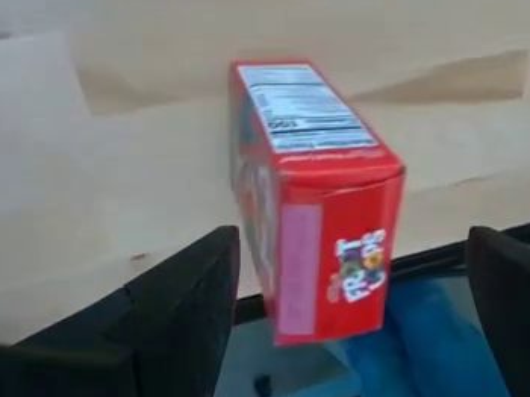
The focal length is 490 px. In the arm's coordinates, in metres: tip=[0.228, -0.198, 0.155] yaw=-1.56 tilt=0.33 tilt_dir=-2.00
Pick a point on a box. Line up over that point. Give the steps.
Box: at (317, 170)
Where the gripper would land: (287, 133)
Offset right in the picture ≈ 0.004 m
Offset up in the picture ≈ -0.005 m
Picture right, in the arm's axes = (cos(yaw), sin(yaw)) = (cos(-1.56), sin(-1.56)) = (0.011, -1.000)
Picture up, in the arm's axes = (-sin(yaw), cos(yaw)) = (1.000, 0.011)
Move = offset right × picture right + offset up × picture up = 0.004 × (0.011, -1.000) + (-0.005) × (1.000, 0.011) = (-0.005, -0.004) m
Target = tip + move = (0.228, -0.198) + (-0.005, -0.004) = (0.223, -0.202) m
Length of the move = √((-0.005)² + (-0.004)²) = 0.006 m
Lined up before moving (within 0.02 m)? 0.006 < 0.02, so yes
